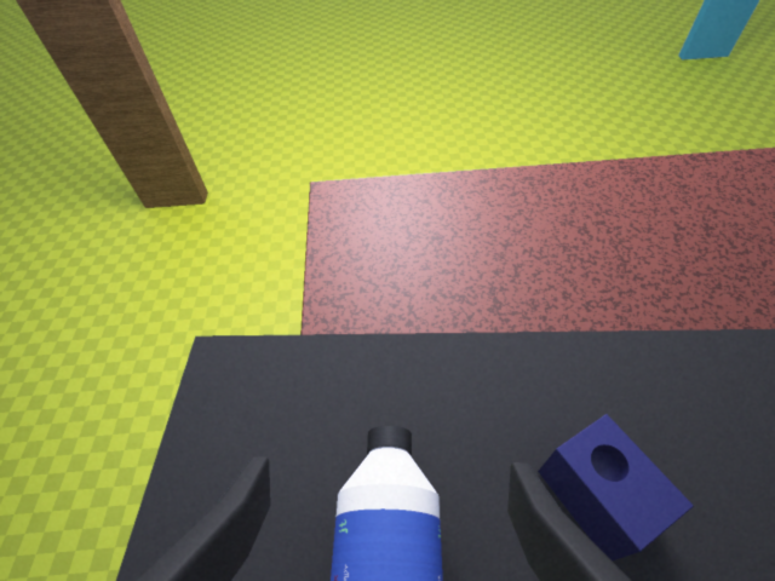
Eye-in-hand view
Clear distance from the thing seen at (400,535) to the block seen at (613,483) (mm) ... 78 mm
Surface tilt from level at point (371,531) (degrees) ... 14 degrees
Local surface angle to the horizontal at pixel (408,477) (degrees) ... 45 degrees
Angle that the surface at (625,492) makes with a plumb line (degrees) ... 90 degrees
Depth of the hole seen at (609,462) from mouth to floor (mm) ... 13 mm
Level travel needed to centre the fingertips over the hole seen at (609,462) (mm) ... 138 mm
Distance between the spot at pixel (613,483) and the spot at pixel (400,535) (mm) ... 131 mm
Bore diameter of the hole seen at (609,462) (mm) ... 22 mm
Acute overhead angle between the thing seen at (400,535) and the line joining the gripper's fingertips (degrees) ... 90 degrees
